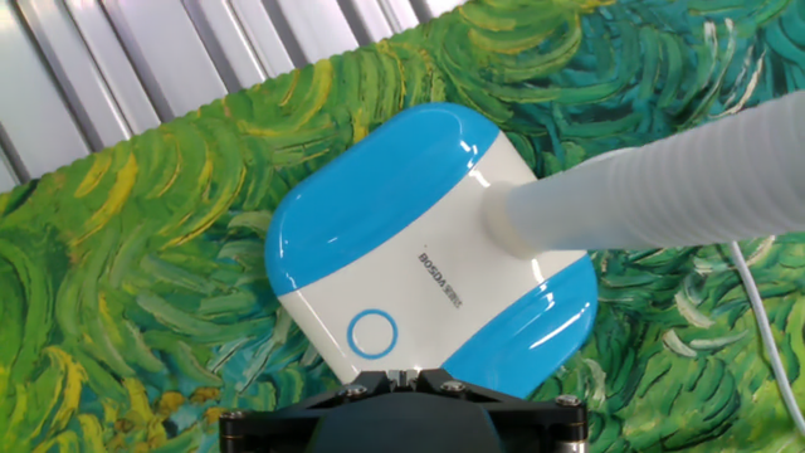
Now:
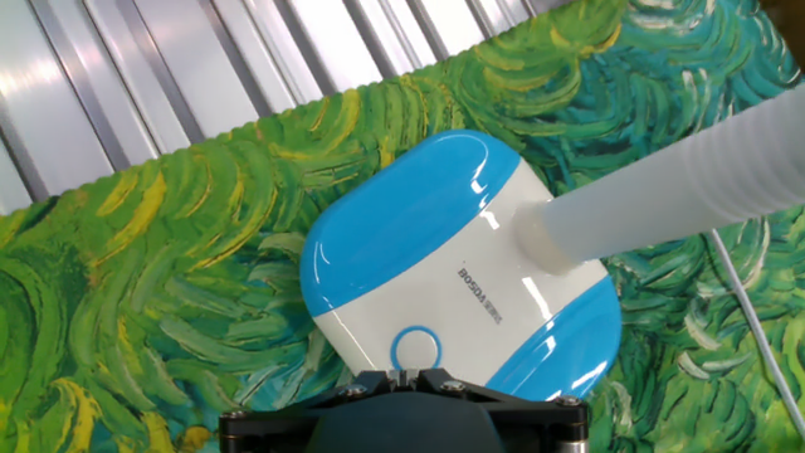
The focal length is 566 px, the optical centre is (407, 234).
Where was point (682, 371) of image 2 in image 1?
[666, 349]
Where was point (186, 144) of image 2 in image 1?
[156, 123]
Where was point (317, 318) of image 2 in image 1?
[282, 298]
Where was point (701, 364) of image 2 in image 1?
[689, 341]
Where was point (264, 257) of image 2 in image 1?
[234, 235]
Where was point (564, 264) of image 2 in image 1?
[528, 251]
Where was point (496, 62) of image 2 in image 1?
[483, 22]
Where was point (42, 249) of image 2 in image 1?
[26, 230]
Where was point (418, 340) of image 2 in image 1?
[373, 323]
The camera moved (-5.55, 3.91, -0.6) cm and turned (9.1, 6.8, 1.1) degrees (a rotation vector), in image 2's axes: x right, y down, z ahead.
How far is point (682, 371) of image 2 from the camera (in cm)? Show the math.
Match in image 1: (666, 349)
Lens distortion: small
With the camera's turn undone = (666, 349) rotated by (-9.1, -6.8, -1.1) degrees = (601, 434)
Shift in x = 601 − 682 = -81 px
Pixels from centre = 601 − 407 = 194 px
Depth = (focal length × move right − pixels from centre × move ahead) ÷ shift = (566 × (-5.55) − 194 × (-0.6)) ÷ (-81) = (-3141.3 − (-116.4)) ÷ (-81) = -3024.9 ÷ (-81) = 37.3 cm
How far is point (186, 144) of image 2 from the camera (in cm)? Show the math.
Match in image 1: (156, 123)
Lens distortion: small
With the camera's turn undone = (156, 123) rotated by (-9.1, -6.8, -1.1) degrees = (75, 216)
Shift in x = 75 − 186 = -111 px
Pixels from centre = 75 − 407 = -332 px
Depth = (focal length × move right − pixels from centre × move ahead) ÷ shift = (566 × (-5.55) − (-332) × (-0.6)) ÷ (-111) = (-3141.3 − 199.2) ÷ (-111) = -3340.5 ÷ (-111) = 30.1 cm
